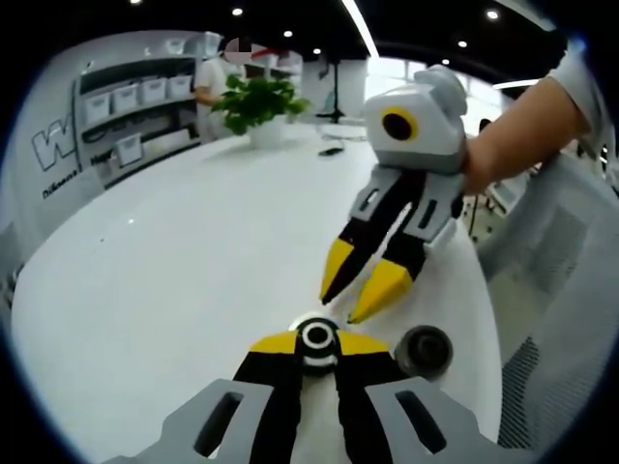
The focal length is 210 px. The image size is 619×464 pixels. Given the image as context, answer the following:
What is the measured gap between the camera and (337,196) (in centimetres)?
33.6

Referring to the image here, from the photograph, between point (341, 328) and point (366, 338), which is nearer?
point (366, 338)

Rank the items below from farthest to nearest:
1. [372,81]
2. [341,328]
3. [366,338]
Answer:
[372,81]
[341,328]
[366,338]

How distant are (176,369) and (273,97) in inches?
29.13

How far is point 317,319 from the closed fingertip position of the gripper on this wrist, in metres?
0.02

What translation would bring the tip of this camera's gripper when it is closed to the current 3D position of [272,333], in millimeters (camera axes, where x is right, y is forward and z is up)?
(-35, 27, -13)

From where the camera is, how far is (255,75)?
2528mm

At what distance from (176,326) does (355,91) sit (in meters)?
4.81

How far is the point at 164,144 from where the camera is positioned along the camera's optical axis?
5.601 ft

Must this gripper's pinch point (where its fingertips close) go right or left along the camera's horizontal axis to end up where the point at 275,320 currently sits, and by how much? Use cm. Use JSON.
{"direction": "left", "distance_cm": 3.4}

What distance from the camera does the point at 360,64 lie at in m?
3.20

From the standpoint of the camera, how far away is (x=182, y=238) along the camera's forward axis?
0.799 ft

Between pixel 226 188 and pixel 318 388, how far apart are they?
0.39 metres

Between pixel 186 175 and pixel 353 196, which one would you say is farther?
pixel 186 175

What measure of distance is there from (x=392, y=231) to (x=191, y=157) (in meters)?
0.88

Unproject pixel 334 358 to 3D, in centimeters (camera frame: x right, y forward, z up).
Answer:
(1.2, 10.8, -7.2)

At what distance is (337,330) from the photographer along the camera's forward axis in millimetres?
116

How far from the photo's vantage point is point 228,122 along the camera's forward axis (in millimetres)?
607

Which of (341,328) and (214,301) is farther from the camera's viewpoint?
(214,301)

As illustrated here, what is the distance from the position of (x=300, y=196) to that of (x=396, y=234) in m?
0.23

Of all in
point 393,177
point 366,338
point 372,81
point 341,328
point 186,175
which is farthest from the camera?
point 372,81

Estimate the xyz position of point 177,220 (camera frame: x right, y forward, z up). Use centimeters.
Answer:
(-22.4, 28.4, 2.9)

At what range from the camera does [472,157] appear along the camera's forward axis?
141 mm

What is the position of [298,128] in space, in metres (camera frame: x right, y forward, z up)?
(-0.111, 1.307, 0.785)

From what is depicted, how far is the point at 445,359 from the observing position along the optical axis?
3.90 inches

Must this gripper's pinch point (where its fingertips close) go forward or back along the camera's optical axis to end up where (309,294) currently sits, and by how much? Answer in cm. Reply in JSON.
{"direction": "forward", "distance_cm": 5.8}

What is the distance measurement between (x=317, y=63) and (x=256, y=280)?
4859 mm
